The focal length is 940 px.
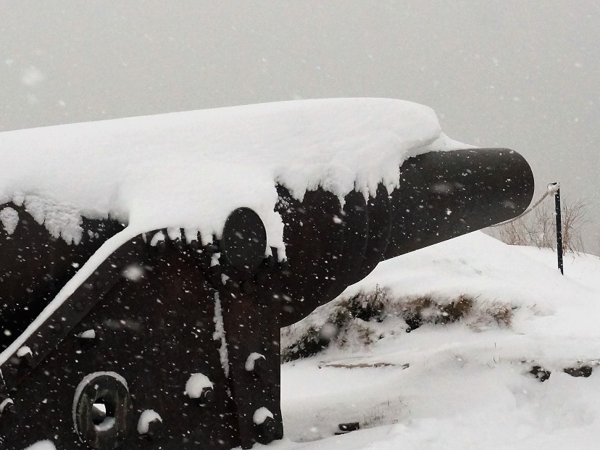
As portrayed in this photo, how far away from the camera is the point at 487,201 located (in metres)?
5.79

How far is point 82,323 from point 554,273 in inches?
324

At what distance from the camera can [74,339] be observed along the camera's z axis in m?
4.19

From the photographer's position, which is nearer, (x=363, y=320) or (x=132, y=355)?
(x=132, y=355)

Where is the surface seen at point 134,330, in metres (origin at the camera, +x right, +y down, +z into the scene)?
(-0.77, 0.49, 4.36)

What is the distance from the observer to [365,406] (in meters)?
5.77

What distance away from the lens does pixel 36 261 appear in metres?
4.35

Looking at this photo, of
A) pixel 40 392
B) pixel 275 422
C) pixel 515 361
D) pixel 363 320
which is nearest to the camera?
pixel 40 392

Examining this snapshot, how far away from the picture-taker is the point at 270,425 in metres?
4.83

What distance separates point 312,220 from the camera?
4.96 meters

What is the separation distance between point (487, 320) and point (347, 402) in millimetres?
3586

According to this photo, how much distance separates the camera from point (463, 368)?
607cm

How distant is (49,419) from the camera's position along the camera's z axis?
412cm

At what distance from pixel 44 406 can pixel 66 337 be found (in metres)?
0.31

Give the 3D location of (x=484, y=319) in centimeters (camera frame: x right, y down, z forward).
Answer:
(182, 94, 925)

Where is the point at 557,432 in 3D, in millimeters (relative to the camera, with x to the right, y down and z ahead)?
(1320, 1063, 4787)

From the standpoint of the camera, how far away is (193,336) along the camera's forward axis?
15.0 ft

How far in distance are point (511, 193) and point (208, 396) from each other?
2424mm

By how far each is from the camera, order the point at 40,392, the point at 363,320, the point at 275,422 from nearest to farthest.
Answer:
1. the point at 40,392
2. the point at 275,422
3. the point at 363,320

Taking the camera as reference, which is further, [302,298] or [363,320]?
[363,320]

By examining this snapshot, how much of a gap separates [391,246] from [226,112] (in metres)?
1.30

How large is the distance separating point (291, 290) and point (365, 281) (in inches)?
214

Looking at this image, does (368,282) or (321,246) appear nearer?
(321,246)
